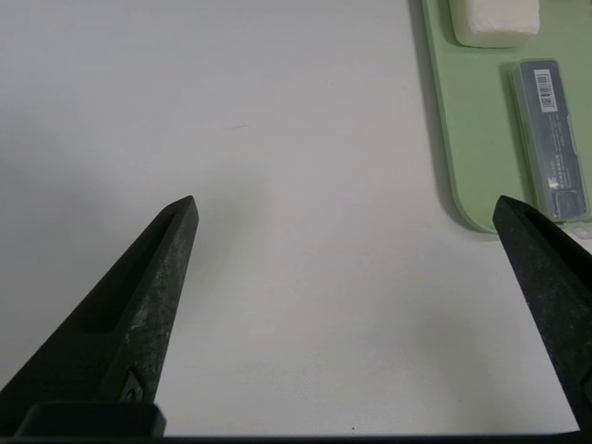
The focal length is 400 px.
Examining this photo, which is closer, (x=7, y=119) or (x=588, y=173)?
(x=7, y=119)

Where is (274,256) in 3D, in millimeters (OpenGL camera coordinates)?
(-14, -24, -273)

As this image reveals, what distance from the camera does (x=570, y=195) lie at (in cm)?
28.1

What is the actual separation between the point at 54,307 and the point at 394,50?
0.300 m

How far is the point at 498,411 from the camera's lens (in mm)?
272

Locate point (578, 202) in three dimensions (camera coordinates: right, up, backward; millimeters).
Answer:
(207, 14, -281)

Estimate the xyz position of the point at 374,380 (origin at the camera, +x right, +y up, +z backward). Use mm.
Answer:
(53, -107, -267)

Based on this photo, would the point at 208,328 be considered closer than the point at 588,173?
Yes

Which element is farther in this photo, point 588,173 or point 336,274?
point 588,173

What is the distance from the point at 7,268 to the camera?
25.7cm

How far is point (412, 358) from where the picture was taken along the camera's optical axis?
0.891 feet

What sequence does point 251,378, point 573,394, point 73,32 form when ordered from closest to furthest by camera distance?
point 573,394
point 251,378
point 73,32

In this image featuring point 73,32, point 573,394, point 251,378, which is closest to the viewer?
point 573,394

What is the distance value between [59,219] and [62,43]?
12.5 centimetres

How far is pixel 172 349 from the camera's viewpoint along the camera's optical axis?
25.9 cm

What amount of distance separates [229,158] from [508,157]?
21.1 centimetres

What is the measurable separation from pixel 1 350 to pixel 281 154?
0.708ft

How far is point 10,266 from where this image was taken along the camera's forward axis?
25.7 centimetres

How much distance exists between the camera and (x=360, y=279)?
276 mm

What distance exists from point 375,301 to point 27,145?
10.14 inches

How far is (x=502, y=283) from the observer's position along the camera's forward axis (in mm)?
285

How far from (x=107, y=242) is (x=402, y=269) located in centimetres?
20.1

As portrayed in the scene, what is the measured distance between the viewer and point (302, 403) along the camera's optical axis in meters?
0.261
